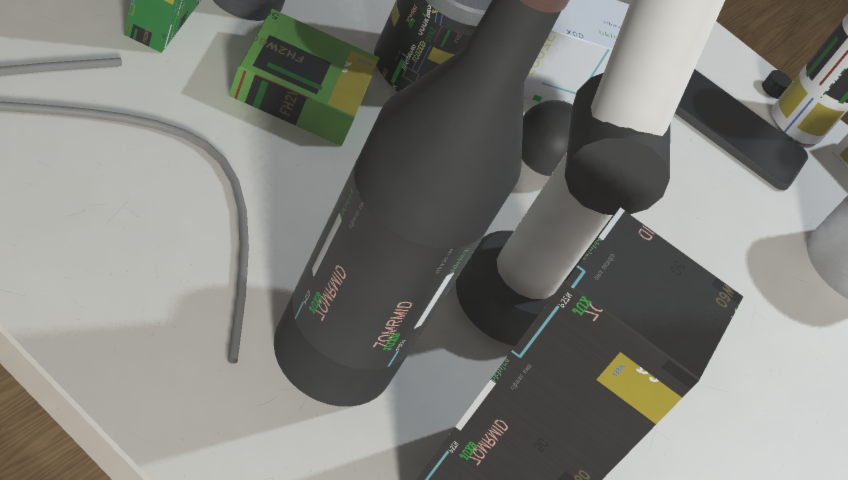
The box seen at <304, 77> is at a depth of 805 millimeters.
Between the spot at pixel <571, 70> and the cap seen at <776, 83>, the lens is nearest to the spot at pixel <571, 70>.
The camera sees the spot at pixel <756, 114> at a depth of 1029 millimeters.
When the ball seen at <546, 135> and the phone seen at <741, 132> are compared by camera distance, the farther is the phone.
The depth at the spot at pixel <615, 208> is 664 millimeters.
As far as I can tell, the spot at pixel <788, 61> is 2987 millimeters from the camera.
